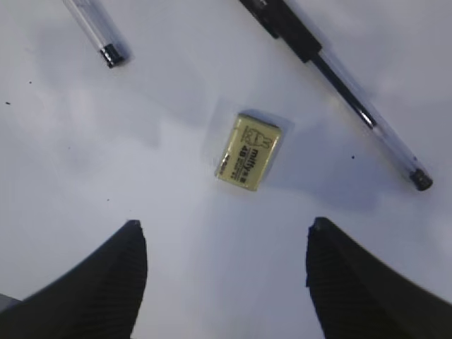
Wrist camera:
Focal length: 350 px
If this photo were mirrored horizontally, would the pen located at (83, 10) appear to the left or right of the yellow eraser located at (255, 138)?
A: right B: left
A
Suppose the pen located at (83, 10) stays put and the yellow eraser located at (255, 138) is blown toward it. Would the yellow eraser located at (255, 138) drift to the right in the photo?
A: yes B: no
B
